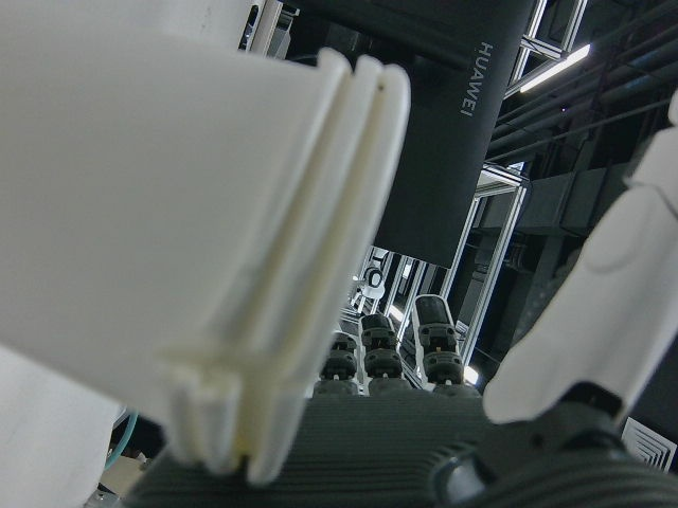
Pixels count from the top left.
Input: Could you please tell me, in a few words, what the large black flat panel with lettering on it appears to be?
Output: The back of a monitor
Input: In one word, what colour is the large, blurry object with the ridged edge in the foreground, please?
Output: White
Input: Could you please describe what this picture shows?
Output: A close-up, tilted view shows a large blurry white object with ridged edges beside robotic gripper fingers, with a black Huawei monitor, metal frames and ceiling lights in the background.
Input: Estimate the distance that separates the point seen at (159,211) and point (595,379).
Output: 100mm
